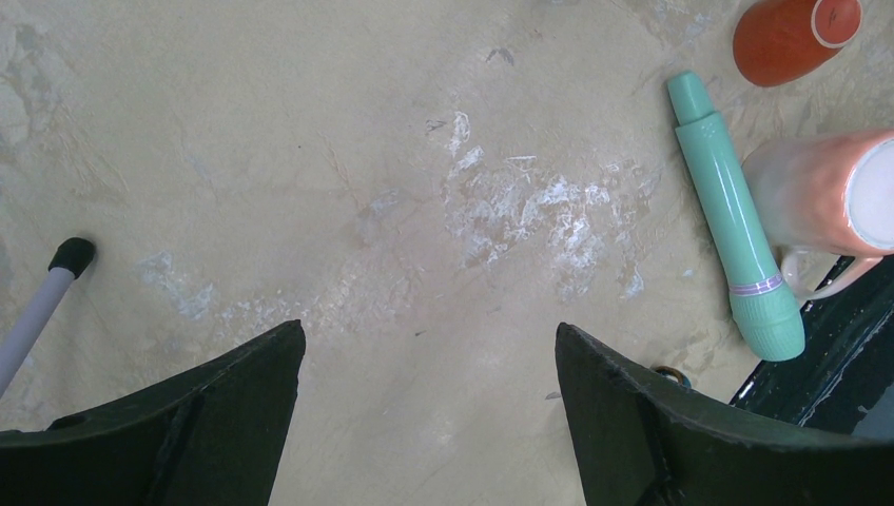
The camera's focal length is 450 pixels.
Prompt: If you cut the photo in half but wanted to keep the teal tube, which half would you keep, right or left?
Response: right

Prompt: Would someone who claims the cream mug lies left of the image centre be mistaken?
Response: yes

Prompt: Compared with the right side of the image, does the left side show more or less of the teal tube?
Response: less

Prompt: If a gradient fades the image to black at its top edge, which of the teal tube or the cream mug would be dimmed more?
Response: the cream mug

